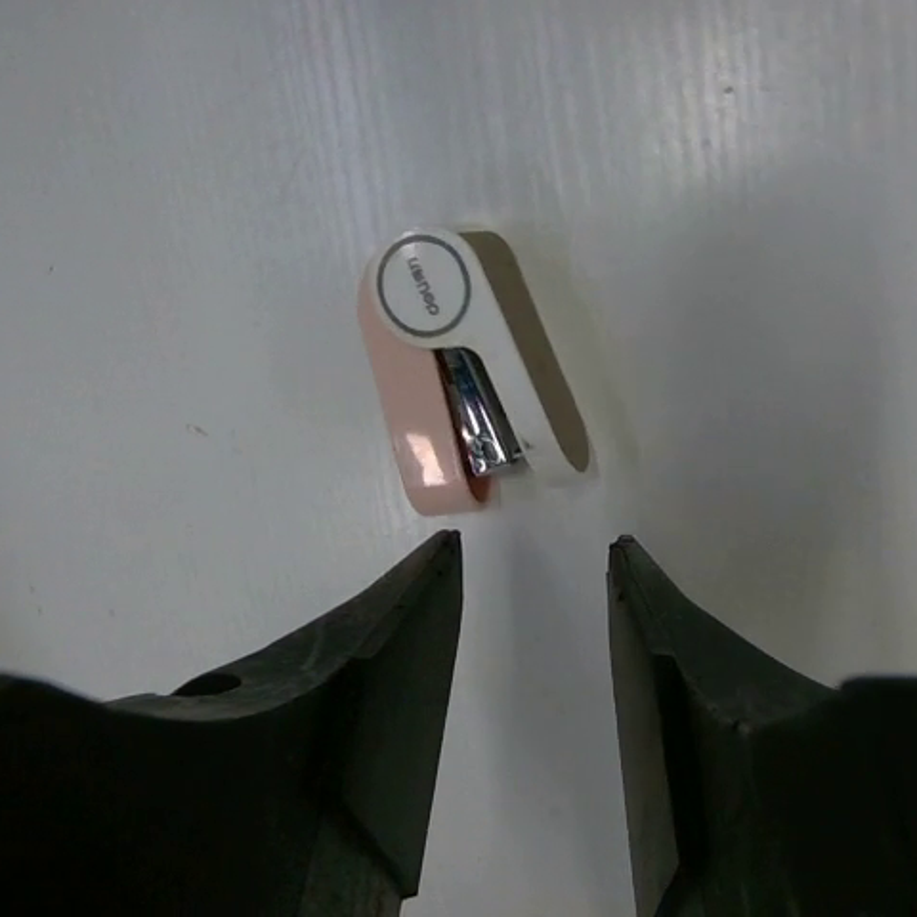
Q1. Measure the width of the pink-and-white mini stapler from the image. Measure in centimeters.
A1. approx. 4.0 cm

